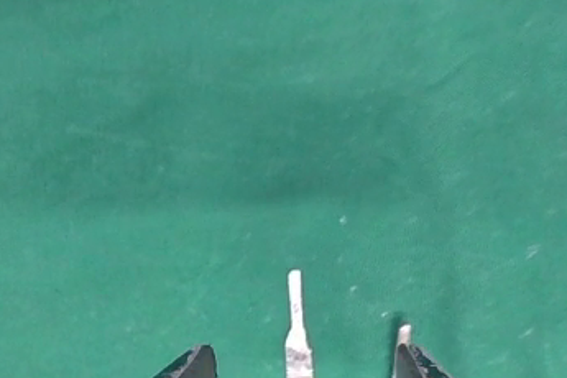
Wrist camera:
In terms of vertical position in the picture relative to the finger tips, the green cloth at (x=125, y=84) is further up.
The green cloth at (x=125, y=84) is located 0.10 metres from the end effector's fingertips.
